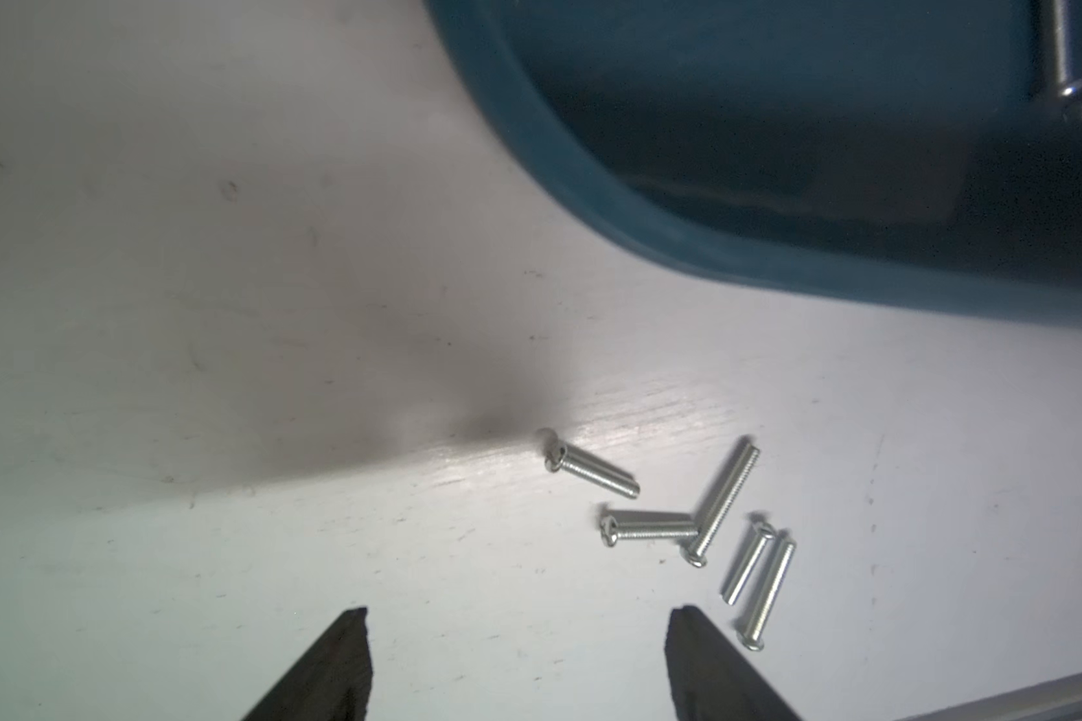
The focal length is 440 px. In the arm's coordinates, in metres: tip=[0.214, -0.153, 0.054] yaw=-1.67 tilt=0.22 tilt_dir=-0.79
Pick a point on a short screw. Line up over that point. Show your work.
Short screw: pixel (564, 458)
Spot straight below the gripper: (505, 505)
Gap right in the picture ≈ 0.019 m
Gap up in the picture ≈ 0.015 m
Picture right, in the arm's axes = (cos(yaw), sin(yaw)) = (cos(-1.67), sin(-1.67)) = (-0.099, -0.995)
Picture up, in the arm's axes = (-sin(yaw), cos(yaw)) = (0.995, -0.099)
Move = gap right · picture right + gap up · picture up = 0.019 · (-0.099, -0.995) + 0.015 · (0.995, -0.099) = (0.013, -0.020) m
Goal = tip + move = (0.214, -0.153) + (0.013, -0.020) = (0.227, -0.173) m
Length of the move = √(0.013² + (-0.020)²) = 0.024 m
Lined up to begin with (within 0.02 m)? 0.024 ≥ 0.02, so no
